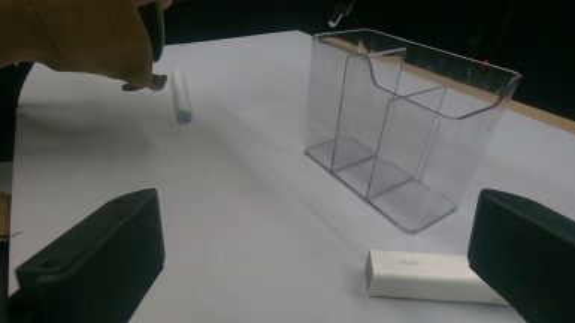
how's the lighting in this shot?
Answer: dim and a bit grey
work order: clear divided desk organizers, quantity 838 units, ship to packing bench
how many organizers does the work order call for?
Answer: the work order calls for 838 units.
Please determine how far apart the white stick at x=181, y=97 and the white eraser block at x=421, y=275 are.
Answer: 12.2in
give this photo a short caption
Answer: clear divided holder on a white table
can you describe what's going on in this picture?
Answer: a few things are set out on a white tabletop, including a clear plastic holder with dividers, a white rectangular block and a white pen-like stick. dark gripper fingers show at the bottom corners, and something with a brown covering reaches in from the top left. the background is mostly black.
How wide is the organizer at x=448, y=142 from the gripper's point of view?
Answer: 5.1in
